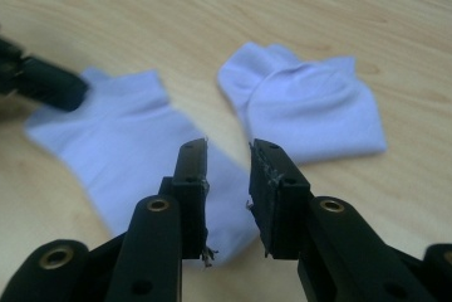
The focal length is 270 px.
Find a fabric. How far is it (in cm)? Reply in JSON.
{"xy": [304, 103], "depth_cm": 17.2}
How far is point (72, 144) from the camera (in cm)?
18.2
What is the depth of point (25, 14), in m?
0.260
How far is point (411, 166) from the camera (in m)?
0.172
